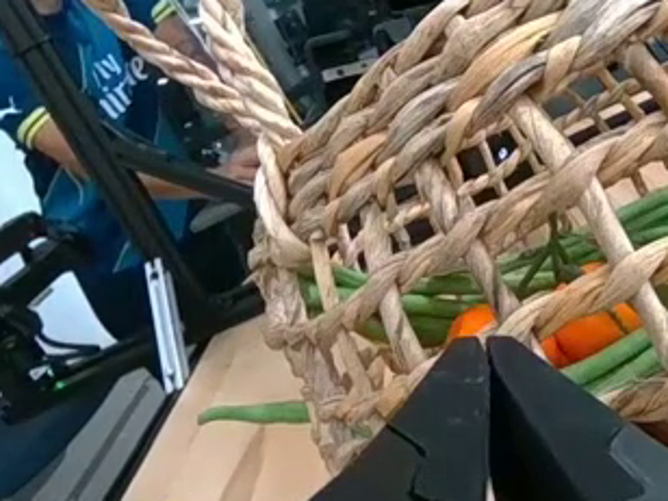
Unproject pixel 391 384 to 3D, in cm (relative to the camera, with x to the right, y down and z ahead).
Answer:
(1.4, 3.2, 16.7)

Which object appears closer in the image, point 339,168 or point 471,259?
point 471,259

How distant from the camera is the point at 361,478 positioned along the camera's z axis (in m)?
0.064

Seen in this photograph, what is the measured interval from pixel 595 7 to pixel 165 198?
2.440 ft

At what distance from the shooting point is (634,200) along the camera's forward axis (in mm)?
369

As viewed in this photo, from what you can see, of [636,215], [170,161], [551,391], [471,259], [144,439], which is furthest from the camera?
[170,161]

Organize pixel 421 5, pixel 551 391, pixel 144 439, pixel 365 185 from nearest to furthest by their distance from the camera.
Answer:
pixel 551 391
pixel 365 185
pixel 421 5
pixel 144 439

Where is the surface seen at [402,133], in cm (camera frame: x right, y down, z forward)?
(1.6, -2.6, 15.8)

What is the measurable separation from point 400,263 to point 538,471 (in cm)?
9.1

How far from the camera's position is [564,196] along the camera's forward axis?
135 mm

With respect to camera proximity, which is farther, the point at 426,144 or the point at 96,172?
the point at 96,172

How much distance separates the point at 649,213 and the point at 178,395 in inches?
20.35

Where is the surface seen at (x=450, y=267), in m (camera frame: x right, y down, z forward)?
(0.026, 0.004, 0.152)

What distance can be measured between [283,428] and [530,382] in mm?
477

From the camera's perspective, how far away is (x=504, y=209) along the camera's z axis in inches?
5.64

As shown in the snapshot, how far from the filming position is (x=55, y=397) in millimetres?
910

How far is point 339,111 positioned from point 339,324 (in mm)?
54

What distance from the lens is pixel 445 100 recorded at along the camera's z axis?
5.93 inches

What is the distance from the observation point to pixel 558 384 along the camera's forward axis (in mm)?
83

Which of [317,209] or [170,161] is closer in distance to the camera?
[317,209]

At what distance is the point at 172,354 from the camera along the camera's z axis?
76.6 cm

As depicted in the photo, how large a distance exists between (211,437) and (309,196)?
0.449 m

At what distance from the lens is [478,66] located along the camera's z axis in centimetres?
14.4
